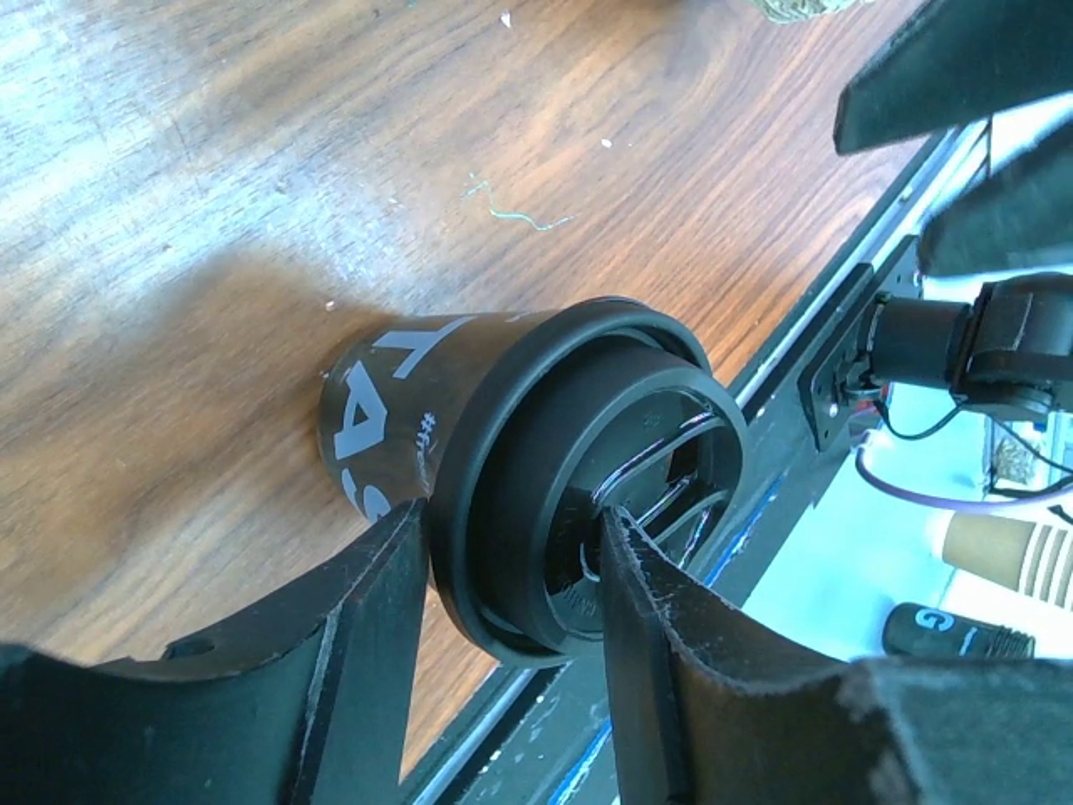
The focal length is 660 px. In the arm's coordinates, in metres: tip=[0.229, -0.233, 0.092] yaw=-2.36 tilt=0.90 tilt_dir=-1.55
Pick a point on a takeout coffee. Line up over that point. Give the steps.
Takeout coffee: pixel (554, 487)
Spot straight below the gripper: (511, 515)
Error right in the image ~ -0.006 m (measured in the arm's xy plane; from this camera angle, the point appears right of the landing spot)
Error up in the image ~ 0.015 m
Image right, in the arm's axes = (cos(yaw), sin(yaw)) = (cos(-2.36), sin(-2.36)) = (-0.710, -0.704)
Image up, in the arm's axes = (-sin(yaw), cos(yaw)) = (0.704, -0.710)
Move = error right * image right + error up * image up = -0.006 * (-0.710, -0.704) + 0.015 * (0.704, -0.710) = (0.015, -0.006) m
Target = tip + move = (0.229, -0.233) + (0.015, -0.006) = (0.244, -0.239) m
Distance to move = sqrt(0.015**2 + (-0.006)**2) = 0.016 m
Lined up before the move (within 0.02 m)? 0.016 < 0.02, so yes
